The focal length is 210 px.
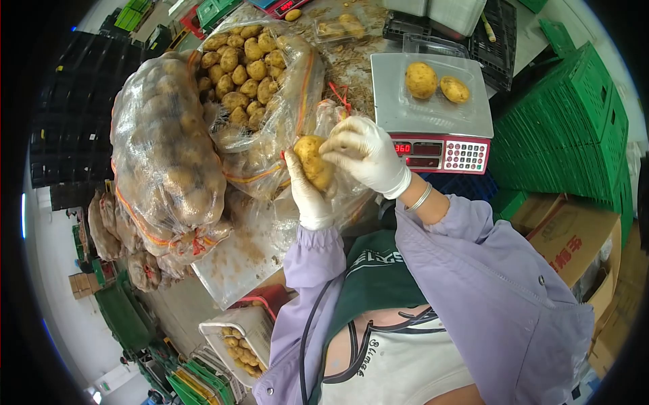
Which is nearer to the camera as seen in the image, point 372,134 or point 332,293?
point 372,134

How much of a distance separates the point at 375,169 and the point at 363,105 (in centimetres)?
36.8

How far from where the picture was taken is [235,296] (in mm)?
716

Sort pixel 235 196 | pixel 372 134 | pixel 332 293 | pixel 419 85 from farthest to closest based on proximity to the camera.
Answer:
pixel 235 196, pixel 419 85, pixel 332 293, pixel 372 134

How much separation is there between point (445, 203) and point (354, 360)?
24.8cm

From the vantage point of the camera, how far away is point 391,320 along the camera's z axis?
0.208 m

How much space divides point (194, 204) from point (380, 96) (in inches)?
18.27

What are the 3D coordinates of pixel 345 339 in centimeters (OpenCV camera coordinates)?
(0.7, 15.6, 20.6)

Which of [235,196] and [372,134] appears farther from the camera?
[235,196]

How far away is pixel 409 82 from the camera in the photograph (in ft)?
1.197

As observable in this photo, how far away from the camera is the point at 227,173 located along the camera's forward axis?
505 mm

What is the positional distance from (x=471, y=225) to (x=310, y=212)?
242 mm

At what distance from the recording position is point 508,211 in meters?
0.820

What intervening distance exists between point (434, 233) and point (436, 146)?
258mm

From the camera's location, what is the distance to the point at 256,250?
26.05 inches

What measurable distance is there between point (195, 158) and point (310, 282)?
1.157 ft

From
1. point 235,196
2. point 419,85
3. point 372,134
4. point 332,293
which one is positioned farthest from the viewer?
point 235,196

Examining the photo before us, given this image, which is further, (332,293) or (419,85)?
(419,85)

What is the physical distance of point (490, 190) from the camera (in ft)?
3.567

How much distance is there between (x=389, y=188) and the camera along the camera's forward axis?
272mm

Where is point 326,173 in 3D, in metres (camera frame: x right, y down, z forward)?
(-0.018, -0.045, 0.285)

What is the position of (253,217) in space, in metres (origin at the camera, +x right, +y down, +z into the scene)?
(-0.283, 0.037, 0.645)

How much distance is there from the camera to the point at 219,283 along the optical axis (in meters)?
0.734
